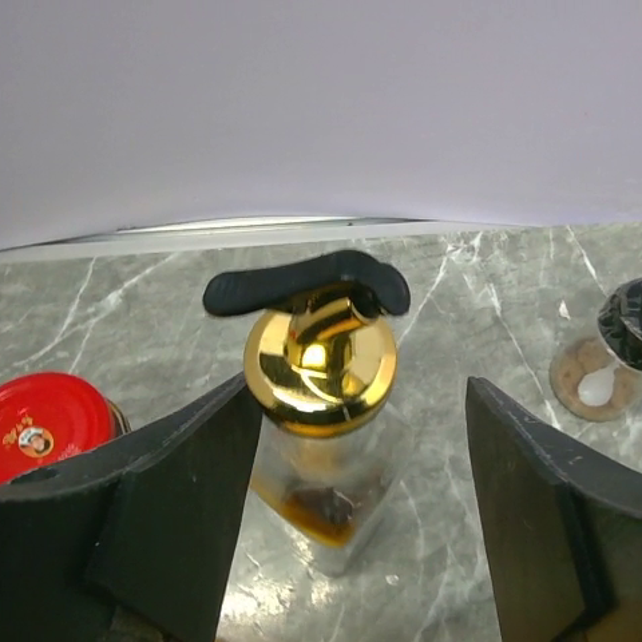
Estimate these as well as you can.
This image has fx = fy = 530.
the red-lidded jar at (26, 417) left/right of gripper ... left
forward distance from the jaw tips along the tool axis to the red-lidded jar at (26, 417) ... 3.1 centimetres
